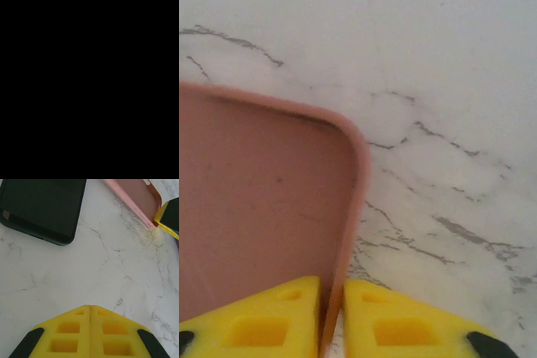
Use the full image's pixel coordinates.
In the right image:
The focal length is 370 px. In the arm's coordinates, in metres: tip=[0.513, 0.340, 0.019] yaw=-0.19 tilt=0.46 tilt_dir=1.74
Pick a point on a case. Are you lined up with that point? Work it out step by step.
Case: pixel (192, 209)
Going straight down, the gripper lands at: (332, 295)
Gap right in the image ≈ -0.038 m
Gap up in the image ≈ 0.021 m
Image right, in the arm's axes = (cos(yaw), sin(yaw)) = (cos(-0.19), sin(-0.19)) = (0.982, -0.189)
Image up, in the arm's axes = (-sin(yaw), cos(yaw)) = (0.189, 0.982)
Move = gap right × image right + gap up × image up = -0.038 × (0.982, -0.189) + 0.021 × (0.189, 0.982) = (-0.033, 0.028) m
Goal = tip + move = (0.513, 0.340) + (-0.033, 0.028) = (0.480, 0.368) m
Length of the move = √((-0.033)² + 0.028²) = 0.043 m
Lined up (within 0.02 m)? 0.043 ≥ 0.02, so no
